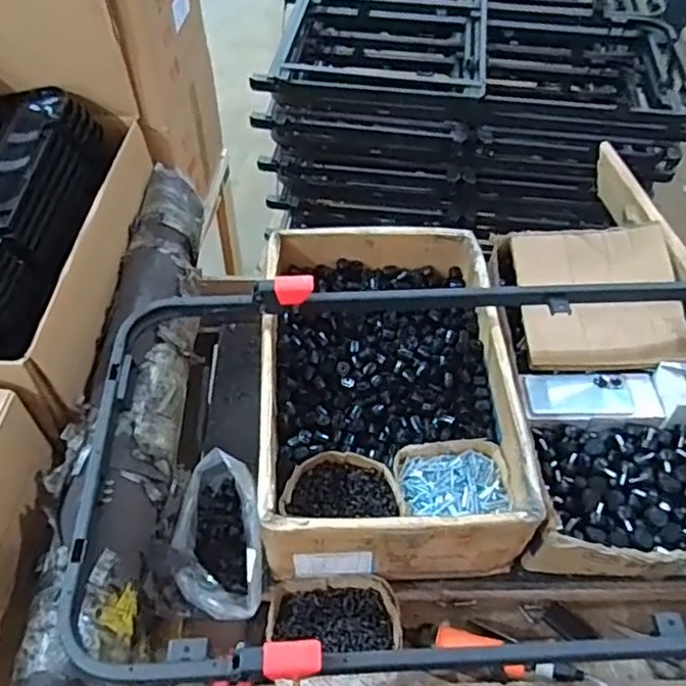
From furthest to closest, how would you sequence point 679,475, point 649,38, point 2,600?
point 649,38 → point 679,475 → point 2,600

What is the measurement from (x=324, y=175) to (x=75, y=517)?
4.175ft

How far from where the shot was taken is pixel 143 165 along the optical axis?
1112 millimetres

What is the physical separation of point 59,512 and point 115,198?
1.633 ft

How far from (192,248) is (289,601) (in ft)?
1.945

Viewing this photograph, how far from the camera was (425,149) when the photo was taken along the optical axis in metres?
1.699

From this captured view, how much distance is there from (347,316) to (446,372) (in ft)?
0.621

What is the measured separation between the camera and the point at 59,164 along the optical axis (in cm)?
96.4

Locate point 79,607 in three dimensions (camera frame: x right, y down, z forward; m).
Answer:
(-0.277, 0.278, 0.673)

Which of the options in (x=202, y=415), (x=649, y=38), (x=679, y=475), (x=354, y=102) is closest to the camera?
(x=679, y=475)

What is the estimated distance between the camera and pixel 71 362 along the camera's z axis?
34.71 inches

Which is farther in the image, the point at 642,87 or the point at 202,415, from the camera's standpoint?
the point at 642,87

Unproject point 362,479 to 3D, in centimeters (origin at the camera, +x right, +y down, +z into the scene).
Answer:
(2.8, 19.4, 91.2)

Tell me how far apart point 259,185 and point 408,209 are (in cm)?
90.8

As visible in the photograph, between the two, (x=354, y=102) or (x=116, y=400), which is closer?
(x=116, y=400)

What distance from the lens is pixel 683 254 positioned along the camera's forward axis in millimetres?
1075

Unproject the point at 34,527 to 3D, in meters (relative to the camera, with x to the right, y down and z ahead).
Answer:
(-0.394, 0.235, 0.819)

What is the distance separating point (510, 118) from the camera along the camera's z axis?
1583 millimetres

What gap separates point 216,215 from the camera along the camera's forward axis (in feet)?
5.138

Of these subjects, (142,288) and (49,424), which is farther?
(142,288)

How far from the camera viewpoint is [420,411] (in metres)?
0.998

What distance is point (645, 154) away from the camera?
1.638 metres

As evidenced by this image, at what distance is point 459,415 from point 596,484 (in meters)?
0.213
